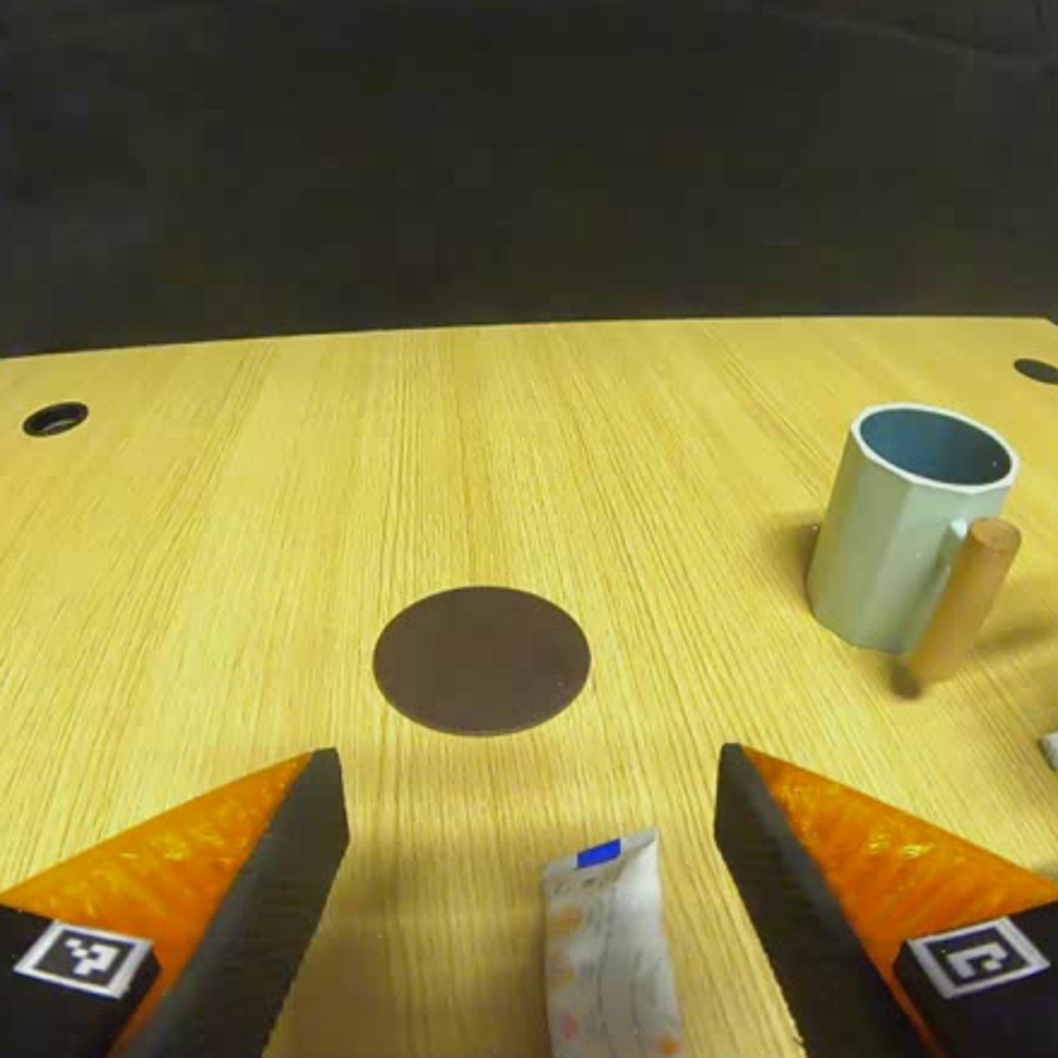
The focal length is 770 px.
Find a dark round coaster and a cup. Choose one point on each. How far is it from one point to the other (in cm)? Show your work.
Dark round coaster: at (484, 657), depth ≈ 28.2 cm
Cup: at (907, 530), depth ≈ 25.0 cm
Offset in the image plane ≈ 16.4 cm
Depth offset = 28.2 - 25.0 = 3.2 cm
Distance = sqrt(offset in the image plane^2 + depth offset^2) = sqrt(16.4^2 + 3.2^2) = 16.7 cm
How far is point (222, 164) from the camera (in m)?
0.512
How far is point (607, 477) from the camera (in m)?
0.396
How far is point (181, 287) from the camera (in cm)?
58.0
